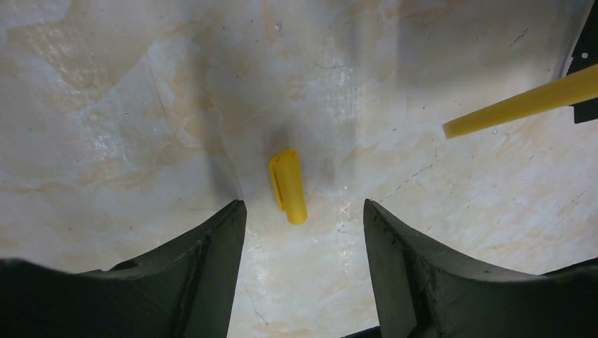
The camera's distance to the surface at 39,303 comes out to 4 centimetres.
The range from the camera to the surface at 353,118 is 15 centimetres.
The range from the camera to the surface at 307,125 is 14 centimetres.
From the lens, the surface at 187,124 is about 13 centimetres away.
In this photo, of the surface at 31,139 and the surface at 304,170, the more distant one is the surface at 304,170.
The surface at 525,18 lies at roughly 14 centimetres from the camera.
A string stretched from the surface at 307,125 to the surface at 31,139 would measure 11 centimetres.
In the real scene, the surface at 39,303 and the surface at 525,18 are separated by 20 centimetres, point to point.
